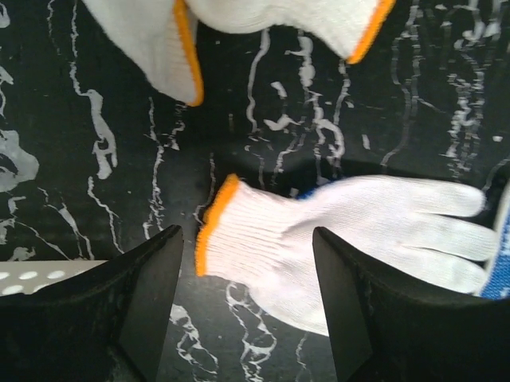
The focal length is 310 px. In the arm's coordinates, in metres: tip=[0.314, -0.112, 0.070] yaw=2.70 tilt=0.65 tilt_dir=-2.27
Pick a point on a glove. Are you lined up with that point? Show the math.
Glove: pixel (253, 242)
Going straight down, the gripper lands at: (234, 206)
Offset right in the image ≈ 0.013 m
Offset up in the image ≈ -0.028 m
Image right, in the arm's axes = (cos(yaw), sin(yaw)) = (cos(2.70), sin(2.70)) = (-0.904, 0.427)
Image up, in the arm's axes = (-sin(yaw), cos(yaw)) = (-0.427, -0.904)
Move = offset right × image right + offset up × image up = 0.013 × (-0.904, 0.427) + (-0.028) × (-0.427, -0.904) = (0.000, 0.031) m
Target = tip + move = (0.314, -0.112) + (0.000, 0.031) = (0.314, -0.081) m
Length of the move = √(0.000² + 0.031²) = 0.031 m
Lined up (within 0.02 m)? 0.031 ≥ 0.02, so no
